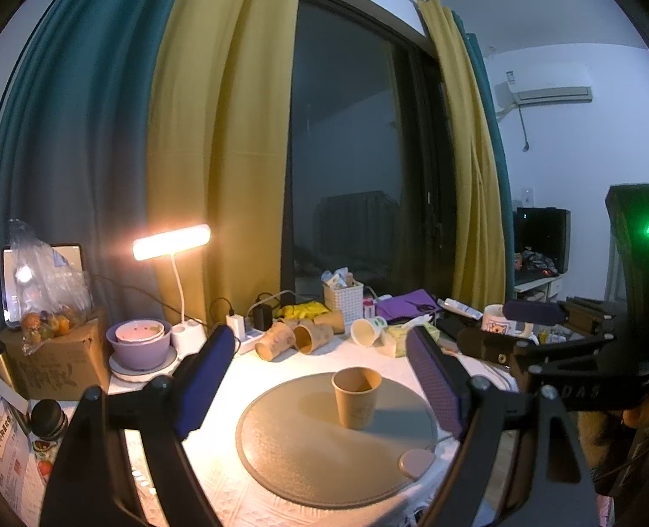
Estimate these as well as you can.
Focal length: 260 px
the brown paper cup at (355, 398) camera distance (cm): 33.3
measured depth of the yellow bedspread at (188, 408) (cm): not in view
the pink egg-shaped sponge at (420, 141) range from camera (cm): not in frame
